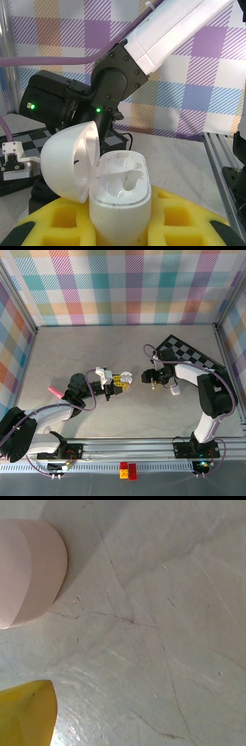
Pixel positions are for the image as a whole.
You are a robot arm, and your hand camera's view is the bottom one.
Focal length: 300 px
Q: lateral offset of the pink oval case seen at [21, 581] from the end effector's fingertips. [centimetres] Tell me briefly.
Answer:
Probably 6.5cm to the left.
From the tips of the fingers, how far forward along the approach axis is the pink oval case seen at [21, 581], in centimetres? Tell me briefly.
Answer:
5.6cm more.
